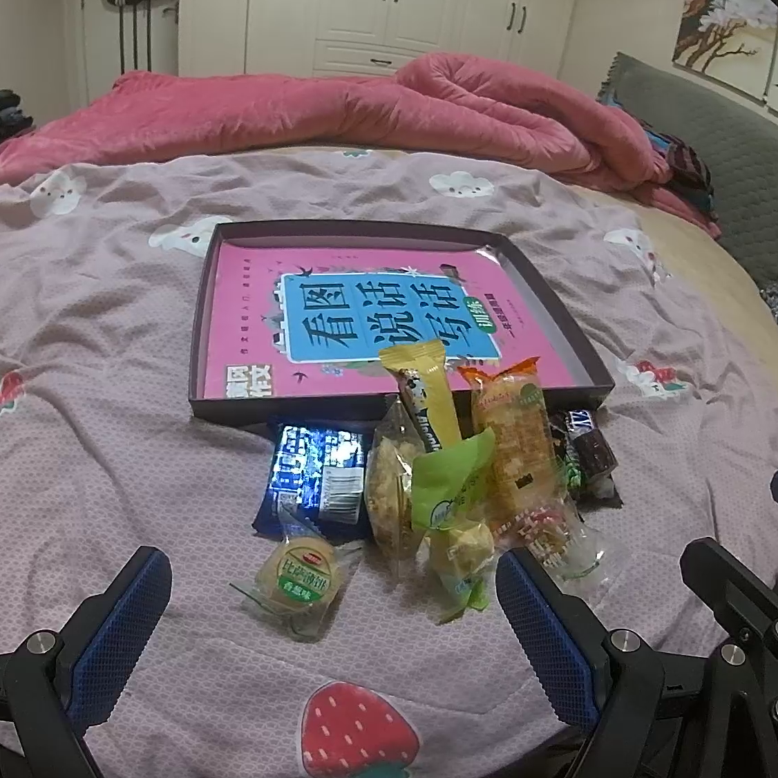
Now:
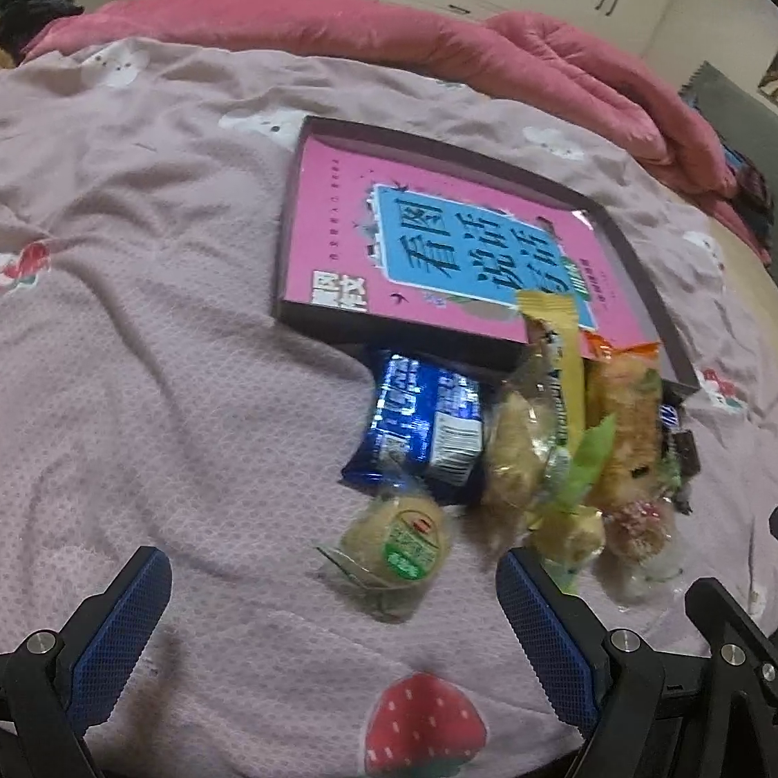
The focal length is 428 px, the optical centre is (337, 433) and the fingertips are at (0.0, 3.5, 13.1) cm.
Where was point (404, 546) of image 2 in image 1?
[297, 576]
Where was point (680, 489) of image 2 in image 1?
[591, 487]
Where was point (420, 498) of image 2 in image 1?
[310, 537]
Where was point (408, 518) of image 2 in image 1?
[298, 553]
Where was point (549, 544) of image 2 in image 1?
[440, 560]
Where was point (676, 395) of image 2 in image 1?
[592, 398]
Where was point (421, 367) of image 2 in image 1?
[309, 432]
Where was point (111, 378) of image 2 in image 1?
[78, 477]
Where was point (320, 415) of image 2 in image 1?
[234, 485]
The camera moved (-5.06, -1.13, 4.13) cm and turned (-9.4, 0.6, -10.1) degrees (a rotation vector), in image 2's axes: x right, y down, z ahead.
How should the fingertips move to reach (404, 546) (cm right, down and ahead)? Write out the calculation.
Match in image 1: (297, 576)
Lens distortion: small
Corrected for the turn = (297, 576) rotated by (9.4, -0.6, 10.1) degrees = (277, 493)
Disparity in x = 277 - 404 = -127 px
Pixels from centre = 277 - 337 = -60 px
Depth = (focal length * move right - pixels from centre * move ahead) / disparity = (428 * (-5.06) - (-60) * 4.13) / (-127) = (-2165.68 - (-247.8)) / (-127) = -1917.88 / (-127) = 15.1 cm
Right of the camera ≈ 2.5 cm
Down from the camera ≈ 4.1 cm
From the fingertips = (right, down, depth) - fingertips = (2.5, 4.1, 15.1) - (0.0, 3.5, 13.1) = (2.5, 0.6, 2.0) cm
If I closed now, would that point be between the fingertips? no
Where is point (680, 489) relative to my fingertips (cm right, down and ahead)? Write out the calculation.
Match in image 1: (591, 487)
Lens distortion: too large to triangulate
Estimated depth ≈ 20.0 cm
Right of the camera ≈ 21.3 cm
Down from the camera ≈ 3.5 cm
From the fingertips = (right, down, depth) - fingertips = (21.3, 3.5, 20.0) - (0.0, 3.5, 13.1) = (21.3, 0.0, 6.9) cm
If I closed now, would that point be between the fingertips? no
